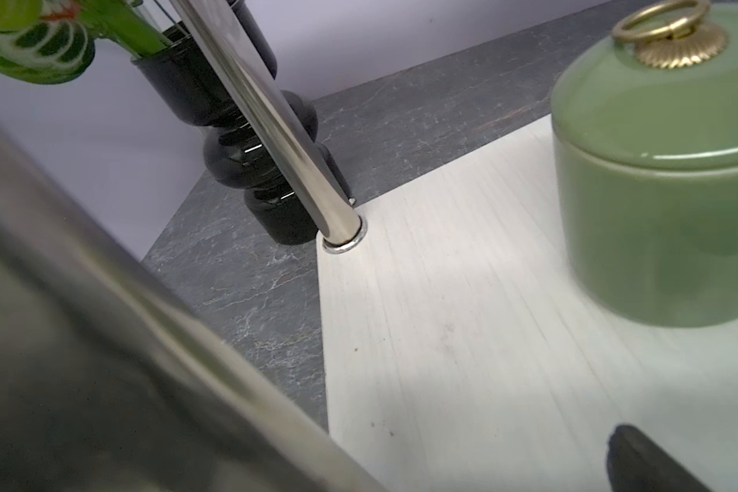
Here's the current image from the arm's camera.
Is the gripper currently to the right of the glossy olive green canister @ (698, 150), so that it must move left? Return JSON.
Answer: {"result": false}
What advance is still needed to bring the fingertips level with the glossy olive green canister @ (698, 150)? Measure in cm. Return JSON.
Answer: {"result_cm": 3.3}
